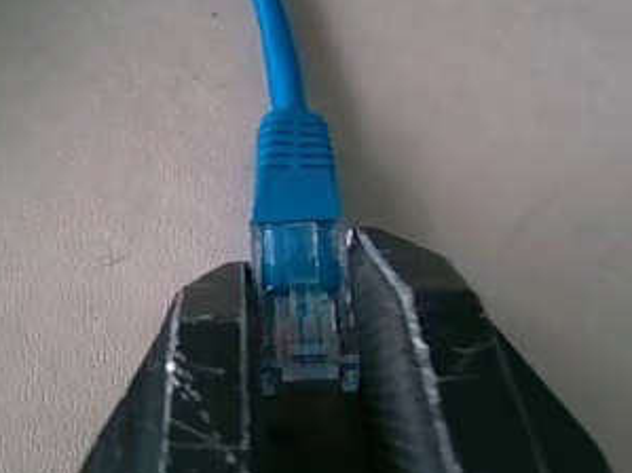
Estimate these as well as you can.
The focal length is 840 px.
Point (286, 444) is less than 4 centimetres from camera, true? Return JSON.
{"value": false}
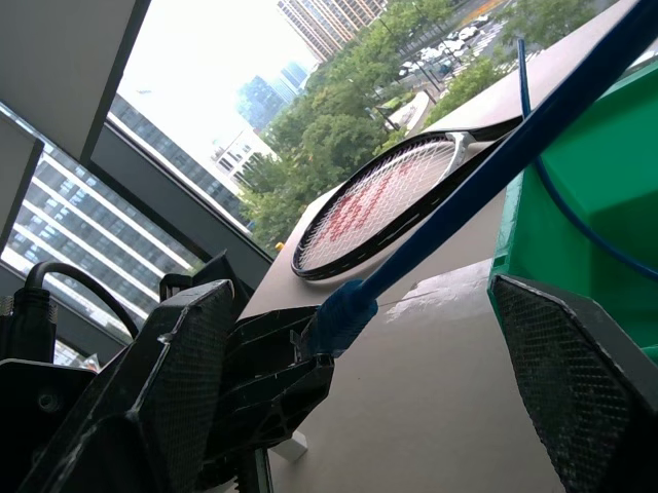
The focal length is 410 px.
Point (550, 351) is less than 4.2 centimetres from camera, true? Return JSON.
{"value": false}
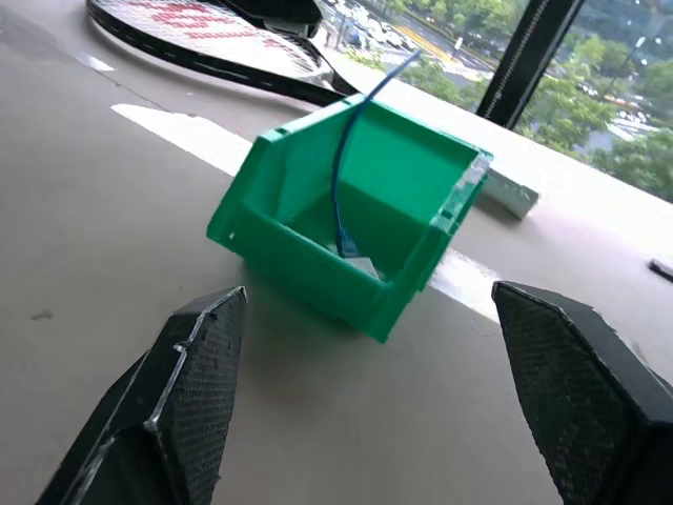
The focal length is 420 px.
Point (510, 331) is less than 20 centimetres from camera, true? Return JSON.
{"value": true}
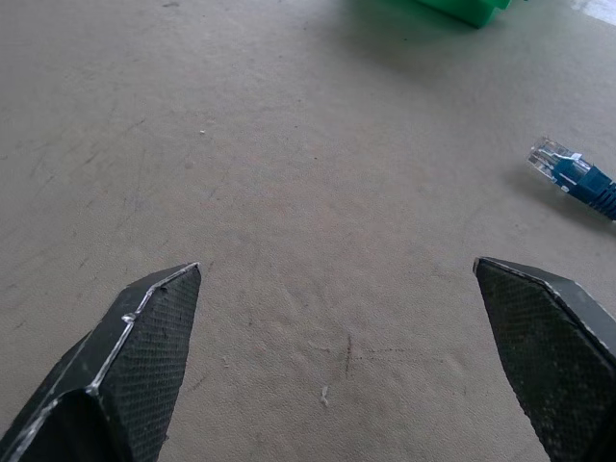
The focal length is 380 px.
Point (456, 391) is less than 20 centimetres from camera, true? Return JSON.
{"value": true}
